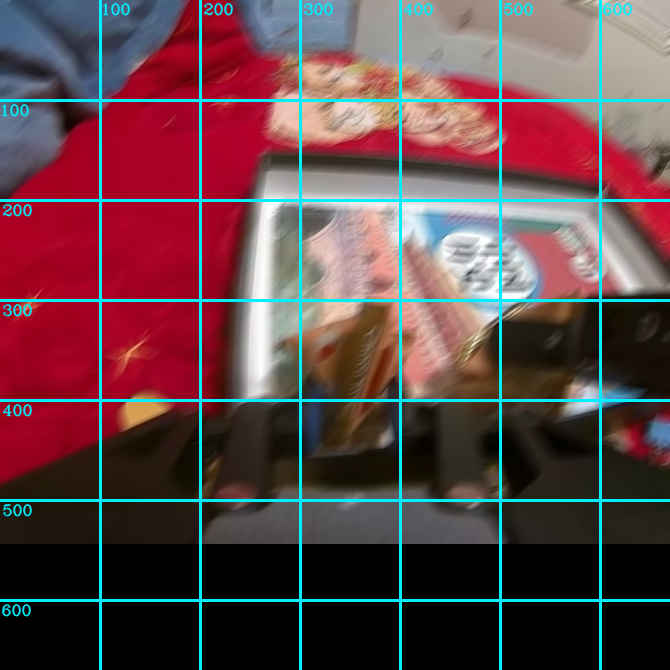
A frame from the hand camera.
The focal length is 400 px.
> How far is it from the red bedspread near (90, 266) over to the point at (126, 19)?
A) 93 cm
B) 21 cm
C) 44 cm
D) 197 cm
C) 44 cm
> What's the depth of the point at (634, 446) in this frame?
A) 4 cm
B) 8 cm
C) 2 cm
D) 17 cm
D) 17 cm
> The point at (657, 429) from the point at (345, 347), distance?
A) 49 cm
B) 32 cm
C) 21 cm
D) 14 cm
C) 21 cm
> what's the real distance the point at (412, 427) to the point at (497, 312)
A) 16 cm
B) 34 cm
A) 16 cm
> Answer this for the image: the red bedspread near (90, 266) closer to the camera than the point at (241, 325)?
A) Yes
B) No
B) No
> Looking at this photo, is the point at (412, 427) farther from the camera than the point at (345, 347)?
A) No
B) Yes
A) No
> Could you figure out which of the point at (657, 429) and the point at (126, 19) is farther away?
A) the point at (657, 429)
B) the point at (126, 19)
B) the point at (126, 19)
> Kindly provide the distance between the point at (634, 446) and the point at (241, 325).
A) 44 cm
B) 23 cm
B) 23 cm
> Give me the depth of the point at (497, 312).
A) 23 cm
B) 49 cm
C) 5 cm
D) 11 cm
A) 23 cm
